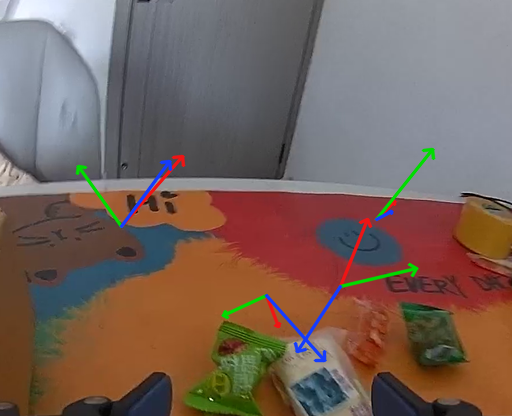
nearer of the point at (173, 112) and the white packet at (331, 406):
The white packet at (331, 406).
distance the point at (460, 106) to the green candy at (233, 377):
104 centimeters.
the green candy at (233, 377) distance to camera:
23 centimeters.
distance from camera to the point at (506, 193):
88 centimeters.
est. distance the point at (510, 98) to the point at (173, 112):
141 centimeters.
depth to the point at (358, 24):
152 centimeters.
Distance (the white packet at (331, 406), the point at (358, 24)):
158 centimeters.
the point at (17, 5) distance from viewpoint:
142 centimeters.
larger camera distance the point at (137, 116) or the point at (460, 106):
The point at (137, 116).
